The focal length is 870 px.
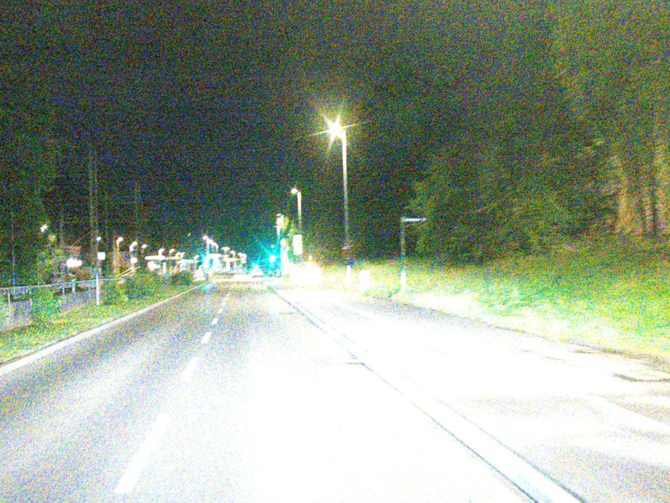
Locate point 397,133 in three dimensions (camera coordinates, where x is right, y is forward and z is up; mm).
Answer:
(5214, 73363, 9459)

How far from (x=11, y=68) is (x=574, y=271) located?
50.4ft

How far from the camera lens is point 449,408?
29.5 feet

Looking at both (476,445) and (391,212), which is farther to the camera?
(391,212)

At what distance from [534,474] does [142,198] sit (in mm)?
46673

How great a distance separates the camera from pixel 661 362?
37.7 feet

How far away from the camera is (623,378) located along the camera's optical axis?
10567 mm

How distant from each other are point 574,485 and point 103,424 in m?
5.35

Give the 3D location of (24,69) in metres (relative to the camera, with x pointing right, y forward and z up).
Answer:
(-8.43, 23.70, 4.71)

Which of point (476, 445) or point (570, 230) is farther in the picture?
point (570, 230)

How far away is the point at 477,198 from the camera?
41.2m

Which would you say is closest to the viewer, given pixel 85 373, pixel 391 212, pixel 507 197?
pixel 85 373

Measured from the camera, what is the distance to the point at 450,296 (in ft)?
78.9

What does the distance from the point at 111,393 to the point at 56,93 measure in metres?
14.3

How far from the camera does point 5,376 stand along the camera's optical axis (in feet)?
42.4

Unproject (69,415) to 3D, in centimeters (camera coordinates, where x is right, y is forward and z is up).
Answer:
(-298, 975, -175)

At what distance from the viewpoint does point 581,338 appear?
46.6ft

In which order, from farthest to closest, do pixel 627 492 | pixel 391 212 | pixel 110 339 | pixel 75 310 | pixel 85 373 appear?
pixel 391 212 > pixel 75 310 > pixel 110 339 > pixel 85 373 > pixel 627 492

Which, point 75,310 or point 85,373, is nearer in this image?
point 85,373

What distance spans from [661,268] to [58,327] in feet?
50.3

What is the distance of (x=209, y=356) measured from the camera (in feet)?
52.8

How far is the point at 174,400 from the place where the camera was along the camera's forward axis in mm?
10704

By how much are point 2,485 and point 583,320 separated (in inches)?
436
